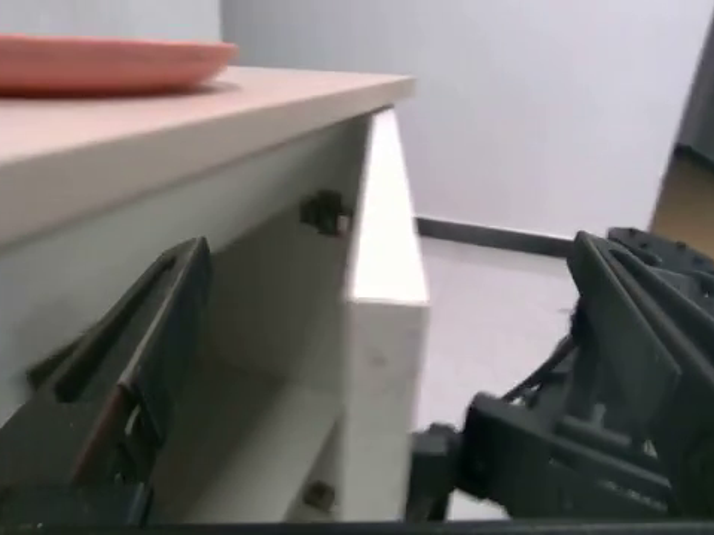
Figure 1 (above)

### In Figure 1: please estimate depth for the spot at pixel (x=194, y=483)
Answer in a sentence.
The estimated depth of the spot at pixel (x=194, y=483) from the camera is 0.513 m.

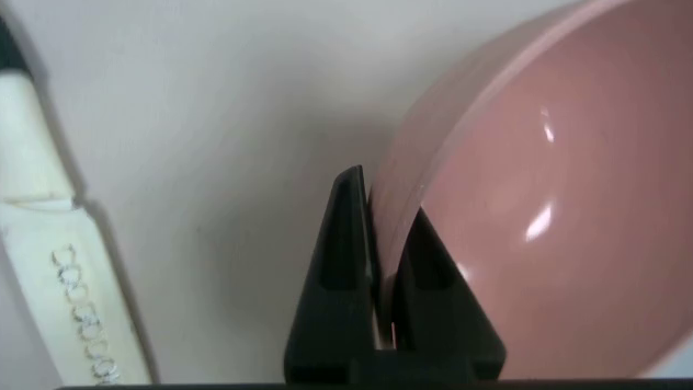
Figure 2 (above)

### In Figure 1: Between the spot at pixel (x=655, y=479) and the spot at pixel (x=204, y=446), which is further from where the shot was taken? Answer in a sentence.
Of the two, the spot at pixel (x=204, y=446) and the spot at pixel (x=655, y=479), the farther is the spot at pixel (x=204, y=446).

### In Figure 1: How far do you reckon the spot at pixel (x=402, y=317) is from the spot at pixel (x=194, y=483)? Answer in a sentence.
The spot at pixel (x=402, y=317) and the spot at pixel (x=194, y=483) sit about 0.501 m from each other.

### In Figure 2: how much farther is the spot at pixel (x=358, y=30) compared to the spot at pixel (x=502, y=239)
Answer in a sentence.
The spot at pixel (x=358, y=30) sits deeper in the scene than the spot at pixel (x=502, y=239), by 0.040 m.

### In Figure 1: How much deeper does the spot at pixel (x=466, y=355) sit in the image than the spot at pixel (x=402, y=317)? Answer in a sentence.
The camera's distance to the spot at pixel (x=466, y=355) is greater than its distance to the spot at pixel (x=402, y=317) by 1.191 m.

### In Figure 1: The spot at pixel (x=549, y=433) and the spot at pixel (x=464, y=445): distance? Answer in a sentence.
The real-world distance between the spot at pixel (x=549, y=433) and the spot at pixel (x=464, y=445) is approximately 0.037 m.

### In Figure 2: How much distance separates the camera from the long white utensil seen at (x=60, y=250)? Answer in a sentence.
The camera depth at the long white utensil seen at (x=60, y=250) is 0.131 m.

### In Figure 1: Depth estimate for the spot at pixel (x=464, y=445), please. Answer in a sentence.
Measured from the camera, the spot at pixel (x=464, y=445) is 0.215 m away.

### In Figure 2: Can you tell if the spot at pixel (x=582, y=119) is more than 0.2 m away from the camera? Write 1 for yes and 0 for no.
0

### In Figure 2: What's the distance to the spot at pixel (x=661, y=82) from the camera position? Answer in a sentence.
The spot at pixel (x=661, y=82) appears at a camera distance of 0.119 m.

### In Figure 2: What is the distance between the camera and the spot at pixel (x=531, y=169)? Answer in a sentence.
The spot at pixel (x=531, y=169) lies at roughly 0.149 m from the camera.

